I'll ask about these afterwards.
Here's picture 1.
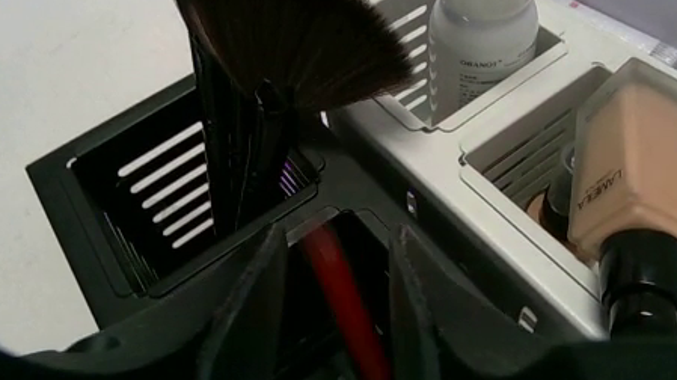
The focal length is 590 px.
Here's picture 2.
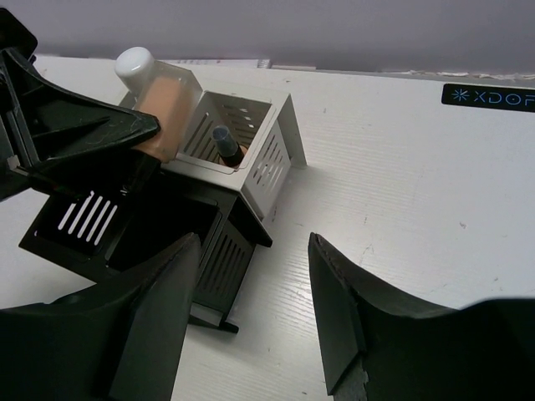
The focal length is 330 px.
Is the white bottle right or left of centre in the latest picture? Left.
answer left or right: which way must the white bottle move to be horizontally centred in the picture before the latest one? Left.
